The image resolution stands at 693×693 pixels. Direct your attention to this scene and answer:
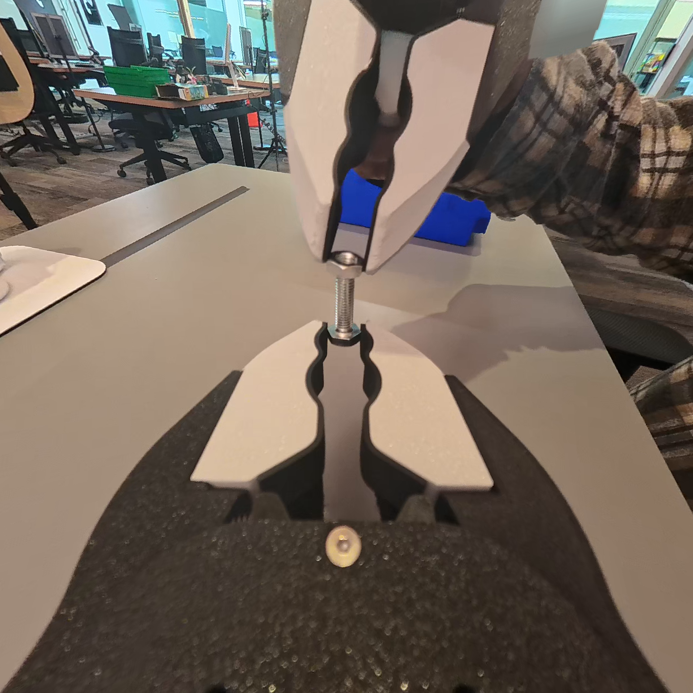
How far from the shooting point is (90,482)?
0.600 ft

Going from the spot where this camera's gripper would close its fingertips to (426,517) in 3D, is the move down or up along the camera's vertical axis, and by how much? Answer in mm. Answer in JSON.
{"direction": "down", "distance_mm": 43}

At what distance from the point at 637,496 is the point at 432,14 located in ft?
0.954

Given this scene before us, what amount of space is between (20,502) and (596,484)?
0.366 m

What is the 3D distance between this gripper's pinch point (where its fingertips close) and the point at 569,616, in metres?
0.117

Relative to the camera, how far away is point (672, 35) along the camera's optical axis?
117.21 inches

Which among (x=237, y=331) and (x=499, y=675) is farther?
(x=237, y=331)

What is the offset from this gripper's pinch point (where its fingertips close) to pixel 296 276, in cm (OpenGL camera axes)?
(-6.3, 8.0, -22.7)

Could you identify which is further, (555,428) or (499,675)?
(555,428)

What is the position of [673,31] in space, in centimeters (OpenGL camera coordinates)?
(333.0, 321.2, -296.3)

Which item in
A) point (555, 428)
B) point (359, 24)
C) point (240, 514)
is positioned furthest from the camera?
point (555, 428)

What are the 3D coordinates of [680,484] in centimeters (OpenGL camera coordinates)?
(28.1, -11.6, -24.4)

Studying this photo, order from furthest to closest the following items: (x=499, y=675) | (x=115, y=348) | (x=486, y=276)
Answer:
(x=486, y=276) > (x=115, y=348) > (x=499, y=675)

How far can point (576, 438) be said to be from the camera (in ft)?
0.736

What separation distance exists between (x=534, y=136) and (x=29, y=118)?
5.523 metres

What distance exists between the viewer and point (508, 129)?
0.176 meters

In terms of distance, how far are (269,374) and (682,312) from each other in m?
2.568

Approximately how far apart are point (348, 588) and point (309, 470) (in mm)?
28

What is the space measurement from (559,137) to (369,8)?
146mm

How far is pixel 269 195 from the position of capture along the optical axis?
58.4cm

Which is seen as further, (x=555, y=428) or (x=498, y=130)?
(x=555, y=428)

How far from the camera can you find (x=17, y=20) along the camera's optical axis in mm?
4581

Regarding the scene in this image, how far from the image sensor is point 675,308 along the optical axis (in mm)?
1725

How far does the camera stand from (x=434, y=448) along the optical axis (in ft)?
0.233

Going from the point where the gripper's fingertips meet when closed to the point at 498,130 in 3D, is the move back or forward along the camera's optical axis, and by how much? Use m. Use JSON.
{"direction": "forward", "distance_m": 0.033}

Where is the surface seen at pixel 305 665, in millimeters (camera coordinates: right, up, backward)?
(-5, -42, -38)

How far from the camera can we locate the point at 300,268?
0.387 m
